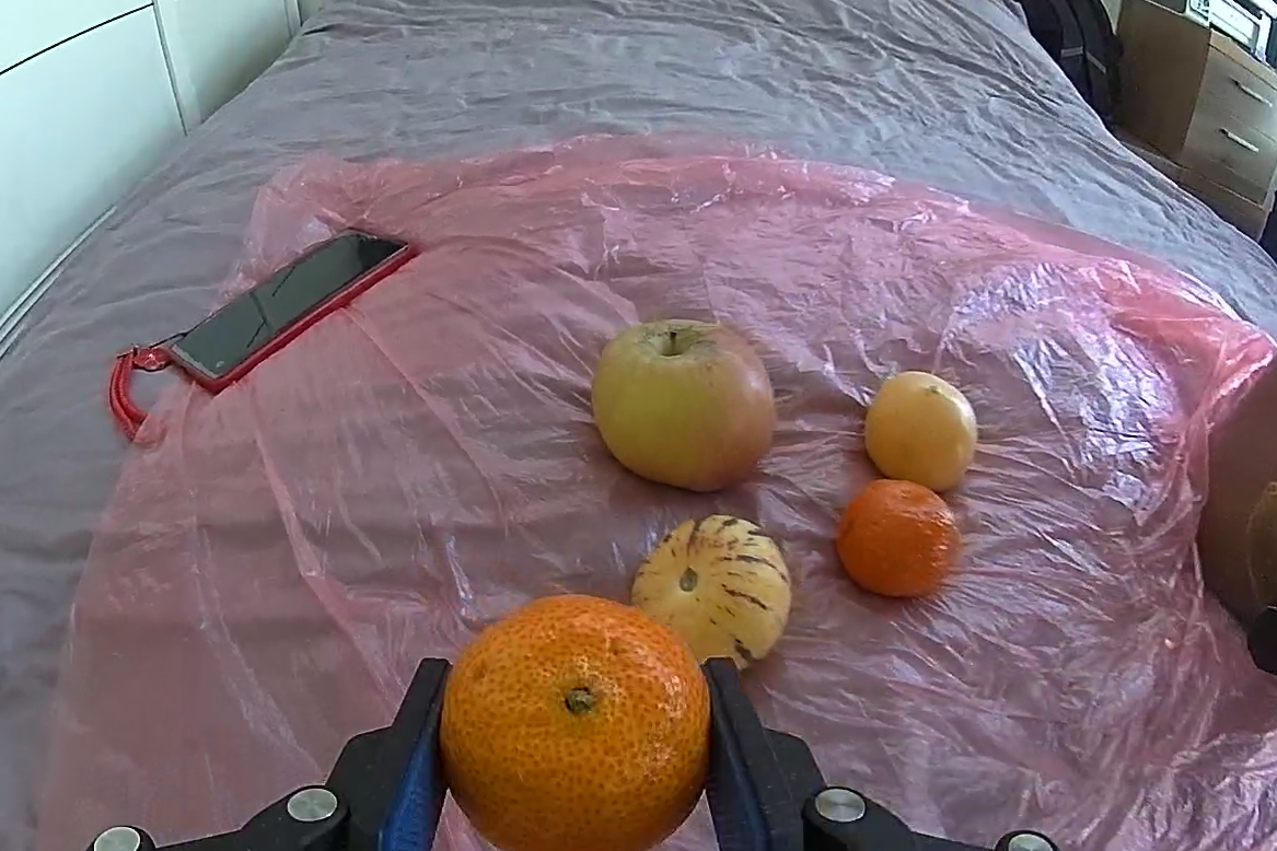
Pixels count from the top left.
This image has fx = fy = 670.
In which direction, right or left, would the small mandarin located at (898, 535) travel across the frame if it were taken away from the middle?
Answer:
Right.
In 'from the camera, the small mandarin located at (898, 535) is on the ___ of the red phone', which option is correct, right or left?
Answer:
Right.
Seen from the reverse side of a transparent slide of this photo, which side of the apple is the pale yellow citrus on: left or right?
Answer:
Left.
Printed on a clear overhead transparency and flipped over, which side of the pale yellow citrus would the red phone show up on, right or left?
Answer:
Right.
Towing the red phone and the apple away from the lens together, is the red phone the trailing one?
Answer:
No.
